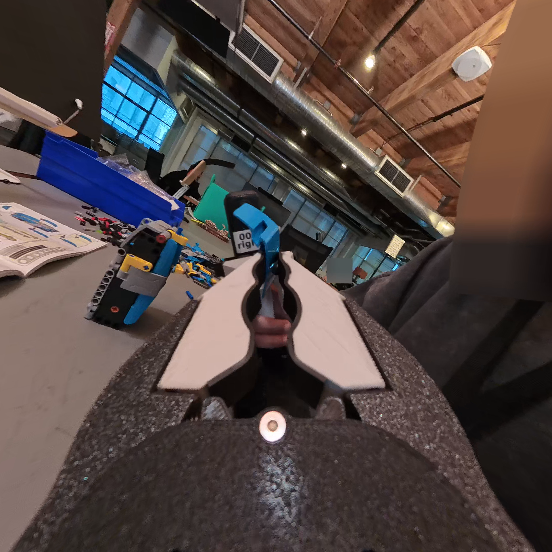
> Estimate how far from the lens the spot at pixel (210, 32) is. I need it in millimeters.
761 millimeters
> How distant is the spot at pixel (422, 79) from the spot at pixel (193, 518), in millimeters?
3762 millimeters
> How much distance lies between the spot at pixel (404, 313) and the spot at pixel (357, 334), point to point, in millimeters?
306 millimeters
